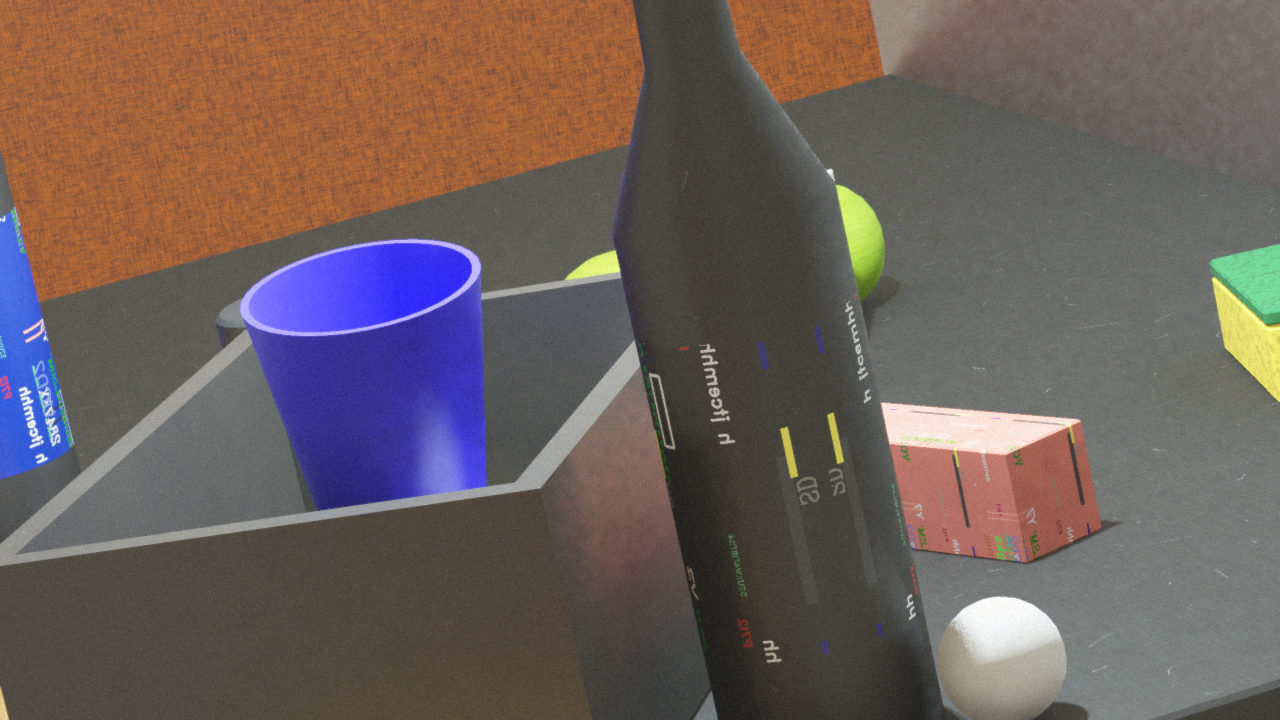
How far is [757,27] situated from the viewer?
15.682 ft

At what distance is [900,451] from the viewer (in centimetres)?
173.8

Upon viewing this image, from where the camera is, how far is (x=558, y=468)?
149.3cm

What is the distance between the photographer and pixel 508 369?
1773 mm

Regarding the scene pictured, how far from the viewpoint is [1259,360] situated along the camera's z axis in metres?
1.86

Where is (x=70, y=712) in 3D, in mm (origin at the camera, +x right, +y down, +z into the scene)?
(-190, 118, 1531)

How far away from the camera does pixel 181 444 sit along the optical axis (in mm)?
1692

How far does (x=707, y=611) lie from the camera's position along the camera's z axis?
152.8cm

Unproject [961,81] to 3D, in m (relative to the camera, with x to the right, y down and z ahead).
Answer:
(0.183, -0.158, 2.610)

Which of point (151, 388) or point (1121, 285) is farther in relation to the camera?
point (151, 388)

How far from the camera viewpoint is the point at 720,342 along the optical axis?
1.49 m

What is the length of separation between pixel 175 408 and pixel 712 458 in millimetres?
275

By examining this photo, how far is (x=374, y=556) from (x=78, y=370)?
0.93m

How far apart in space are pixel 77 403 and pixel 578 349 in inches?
24.15

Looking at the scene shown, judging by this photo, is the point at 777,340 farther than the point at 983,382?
No

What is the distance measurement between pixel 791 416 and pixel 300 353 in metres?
0.20

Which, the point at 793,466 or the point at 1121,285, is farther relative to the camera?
the point at 1121,285
